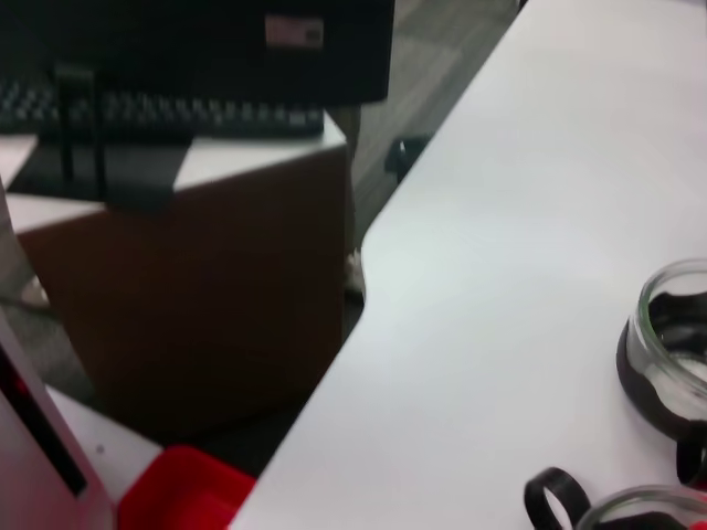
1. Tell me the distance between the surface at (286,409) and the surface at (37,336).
53.2 cm.
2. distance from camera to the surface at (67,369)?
118.7 cm.
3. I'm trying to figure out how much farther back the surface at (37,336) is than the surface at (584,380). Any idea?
93.0 cm.
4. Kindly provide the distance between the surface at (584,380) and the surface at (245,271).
52.5 cm.
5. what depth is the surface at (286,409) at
103.2 cm.
